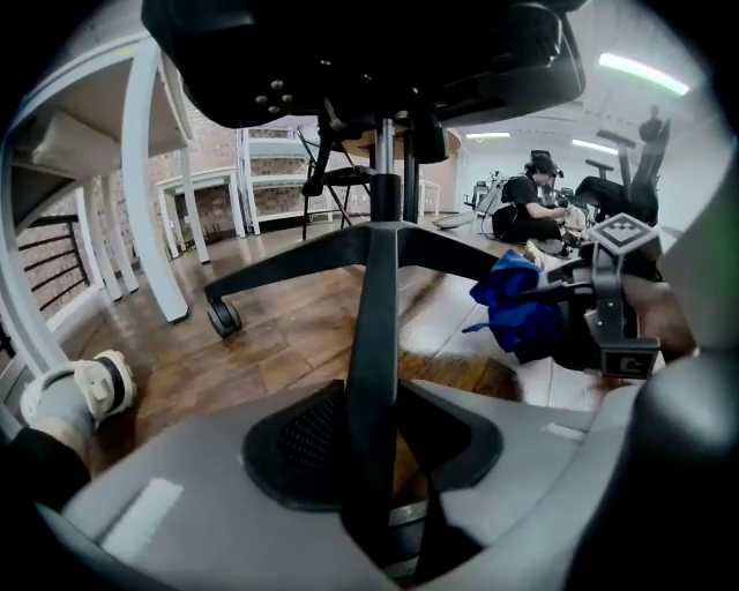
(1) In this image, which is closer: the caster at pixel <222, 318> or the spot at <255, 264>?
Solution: The spot at <255, 264>
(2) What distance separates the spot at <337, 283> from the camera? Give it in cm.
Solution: Approximately 46cm
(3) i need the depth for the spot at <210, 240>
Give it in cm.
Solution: Approximately 169cm
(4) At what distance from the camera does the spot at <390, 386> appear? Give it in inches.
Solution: Approximately 4in
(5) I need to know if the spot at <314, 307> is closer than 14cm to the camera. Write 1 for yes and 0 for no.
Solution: 0
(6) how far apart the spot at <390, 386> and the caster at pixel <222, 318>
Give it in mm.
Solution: Approximately 320mm
